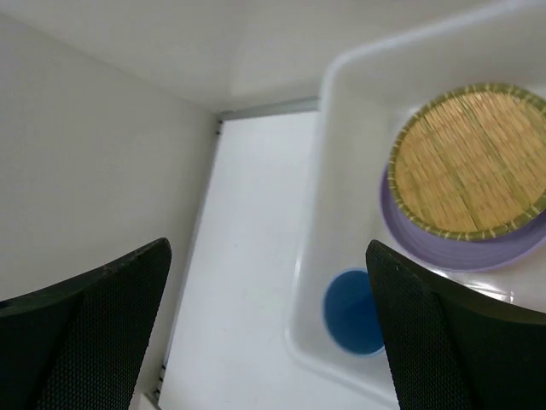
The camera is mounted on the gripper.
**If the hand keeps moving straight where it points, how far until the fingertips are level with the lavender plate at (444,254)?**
About 11.8 centimetres

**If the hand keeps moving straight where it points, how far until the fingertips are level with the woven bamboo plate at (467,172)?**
About 18.1 centimetres

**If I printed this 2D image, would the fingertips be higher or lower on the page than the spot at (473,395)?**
Higher

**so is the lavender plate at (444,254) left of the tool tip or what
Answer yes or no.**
No

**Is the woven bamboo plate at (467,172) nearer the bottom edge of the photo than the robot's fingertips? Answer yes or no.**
No

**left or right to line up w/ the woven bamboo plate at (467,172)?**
Right

